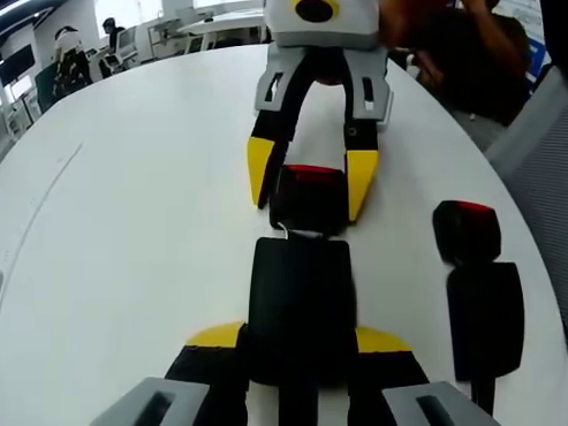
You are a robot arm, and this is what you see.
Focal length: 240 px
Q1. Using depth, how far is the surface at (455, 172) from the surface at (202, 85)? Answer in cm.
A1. 37.5 cm.

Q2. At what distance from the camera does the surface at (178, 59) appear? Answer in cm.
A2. 49.7 cm.

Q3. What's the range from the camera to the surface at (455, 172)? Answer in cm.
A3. 19.9 cm.

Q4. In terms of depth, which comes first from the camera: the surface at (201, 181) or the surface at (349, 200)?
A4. The surface at (349, 200).

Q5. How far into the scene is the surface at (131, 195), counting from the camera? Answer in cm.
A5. 19.0 cm.

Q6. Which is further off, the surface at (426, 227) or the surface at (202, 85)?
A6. The surface at (202, 85).

